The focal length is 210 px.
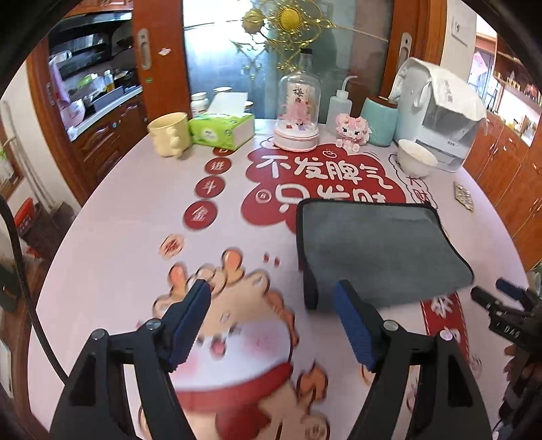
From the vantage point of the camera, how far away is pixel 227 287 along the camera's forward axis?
0.241 m

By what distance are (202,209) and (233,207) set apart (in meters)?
0.052

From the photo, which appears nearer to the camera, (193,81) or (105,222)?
(105,222)

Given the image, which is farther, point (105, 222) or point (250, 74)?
point (250, 74)

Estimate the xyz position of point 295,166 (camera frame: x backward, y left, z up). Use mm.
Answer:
(-404, -53, 127)

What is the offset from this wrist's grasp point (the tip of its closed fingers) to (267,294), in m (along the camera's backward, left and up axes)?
(-0.106, 0.002, -0.042)

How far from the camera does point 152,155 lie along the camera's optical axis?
436 mm

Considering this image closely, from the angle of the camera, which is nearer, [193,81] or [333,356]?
[333,356]

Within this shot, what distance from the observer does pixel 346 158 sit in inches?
17.17

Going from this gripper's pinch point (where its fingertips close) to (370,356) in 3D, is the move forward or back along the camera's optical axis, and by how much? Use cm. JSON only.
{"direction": "back", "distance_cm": 6.9}

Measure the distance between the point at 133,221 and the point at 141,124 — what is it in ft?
5.231

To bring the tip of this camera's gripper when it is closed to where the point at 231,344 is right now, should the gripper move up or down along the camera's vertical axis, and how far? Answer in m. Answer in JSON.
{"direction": "down", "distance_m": 0.089}

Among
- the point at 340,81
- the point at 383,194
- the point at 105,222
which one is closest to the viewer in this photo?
the point at 105,222

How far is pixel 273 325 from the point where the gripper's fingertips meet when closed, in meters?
0.109

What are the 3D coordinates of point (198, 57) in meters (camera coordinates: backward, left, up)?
(-0.435, 0.213, 0.513)

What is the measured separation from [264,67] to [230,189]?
1.417 feet

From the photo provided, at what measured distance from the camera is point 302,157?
0.425 metres

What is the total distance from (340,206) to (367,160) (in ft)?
0.701

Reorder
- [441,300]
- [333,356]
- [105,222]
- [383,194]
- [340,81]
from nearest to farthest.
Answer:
[333,356] < [441,300] < [105,222] < [383,194] < [340,81]

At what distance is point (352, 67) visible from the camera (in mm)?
439

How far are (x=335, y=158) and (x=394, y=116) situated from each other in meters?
0.235

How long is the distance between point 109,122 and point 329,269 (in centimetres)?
158.3

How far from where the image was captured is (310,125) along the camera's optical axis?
42.4cm

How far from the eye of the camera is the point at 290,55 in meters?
0.429

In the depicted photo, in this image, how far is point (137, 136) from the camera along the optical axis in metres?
1.332

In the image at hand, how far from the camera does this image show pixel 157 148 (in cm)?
40.5

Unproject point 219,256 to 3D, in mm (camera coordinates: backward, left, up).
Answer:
(-267, 66, -36)
